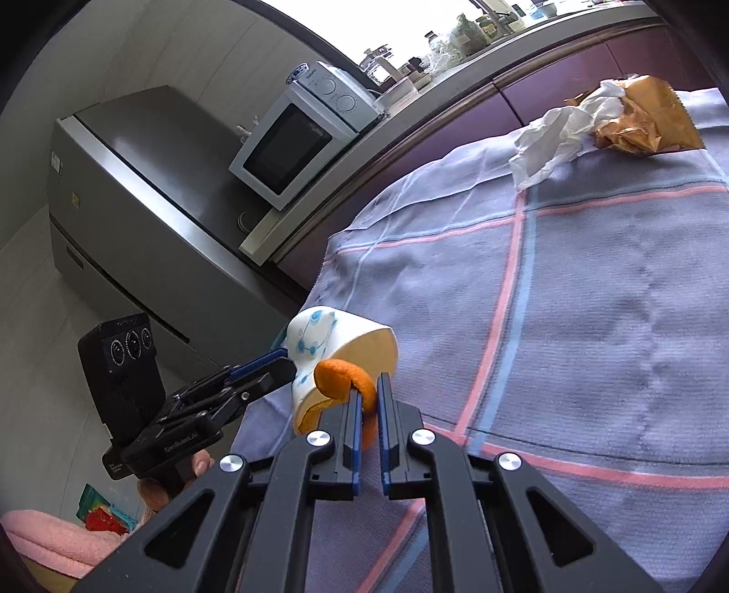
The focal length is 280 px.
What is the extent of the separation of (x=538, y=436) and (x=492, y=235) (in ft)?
0.458

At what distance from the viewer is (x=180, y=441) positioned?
12.2 centimetres

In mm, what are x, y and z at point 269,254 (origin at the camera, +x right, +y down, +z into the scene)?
(-265, -170, 727)

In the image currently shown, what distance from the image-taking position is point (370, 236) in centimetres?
32.4

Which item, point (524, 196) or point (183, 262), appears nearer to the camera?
point (524, 196)

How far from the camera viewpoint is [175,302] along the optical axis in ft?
2.610

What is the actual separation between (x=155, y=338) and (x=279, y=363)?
3.994ft

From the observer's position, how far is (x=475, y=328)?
146 millimetres

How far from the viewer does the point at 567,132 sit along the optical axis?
12.1 centimetres

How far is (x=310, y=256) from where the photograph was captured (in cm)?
72.5

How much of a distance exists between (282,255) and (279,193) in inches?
9.64

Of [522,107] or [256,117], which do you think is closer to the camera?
[522,107]

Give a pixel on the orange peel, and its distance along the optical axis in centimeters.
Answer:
(346, 378), 11.2 centimeters

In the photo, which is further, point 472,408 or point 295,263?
point 295,263

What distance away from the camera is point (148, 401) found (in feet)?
0.533

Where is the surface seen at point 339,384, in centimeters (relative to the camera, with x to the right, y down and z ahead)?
(-1.1, 2.8, 11.4)

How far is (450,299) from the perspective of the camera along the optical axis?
175 mm

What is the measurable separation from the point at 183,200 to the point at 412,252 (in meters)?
0.766
